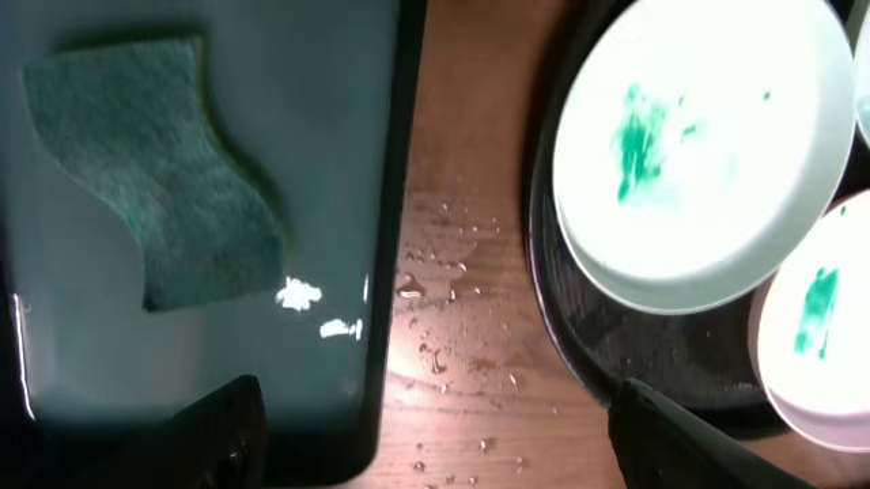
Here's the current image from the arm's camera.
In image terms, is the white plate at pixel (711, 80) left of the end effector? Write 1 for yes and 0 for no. 0
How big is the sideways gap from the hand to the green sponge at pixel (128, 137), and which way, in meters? My estimate is 0.126 meters left.
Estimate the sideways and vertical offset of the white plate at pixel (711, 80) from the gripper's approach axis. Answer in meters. Go 0.153 meters right and 0.047 meters up.
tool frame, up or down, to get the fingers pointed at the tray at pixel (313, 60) Go up.
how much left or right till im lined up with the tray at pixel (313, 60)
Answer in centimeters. 5.8 centimeters left.
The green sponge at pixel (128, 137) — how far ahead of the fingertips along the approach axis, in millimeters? 109 millimeters along the approach axis.
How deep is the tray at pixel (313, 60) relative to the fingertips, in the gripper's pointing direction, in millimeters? About 151 millimeters.
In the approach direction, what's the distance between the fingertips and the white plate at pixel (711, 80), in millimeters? 189 millimeters.
